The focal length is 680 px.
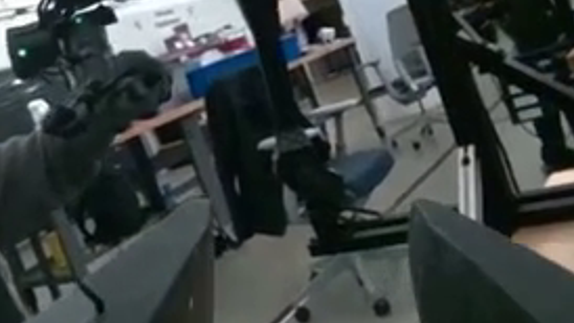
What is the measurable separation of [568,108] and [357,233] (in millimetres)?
330

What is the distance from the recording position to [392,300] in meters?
2.84

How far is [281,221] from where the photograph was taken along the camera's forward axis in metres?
2.84

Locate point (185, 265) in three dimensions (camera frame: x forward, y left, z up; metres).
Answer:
(0.081, 0.012, -0.012)

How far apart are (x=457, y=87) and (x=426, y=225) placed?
71.9cm

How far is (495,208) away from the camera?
31.55 inches

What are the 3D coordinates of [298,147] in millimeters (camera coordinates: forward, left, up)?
(938, -15, 20)

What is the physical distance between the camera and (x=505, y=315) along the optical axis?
0.253 feet

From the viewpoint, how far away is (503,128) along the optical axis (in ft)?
2.75

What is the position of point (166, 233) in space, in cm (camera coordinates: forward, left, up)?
(9.1, 1.6, -1.0)

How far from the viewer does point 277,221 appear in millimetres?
2833

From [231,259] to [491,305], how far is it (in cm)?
428.8

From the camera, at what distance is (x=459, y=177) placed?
797mm

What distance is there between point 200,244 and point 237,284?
381.6 cm

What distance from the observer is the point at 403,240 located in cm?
90.1

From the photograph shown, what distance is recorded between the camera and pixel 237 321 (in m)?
3.28
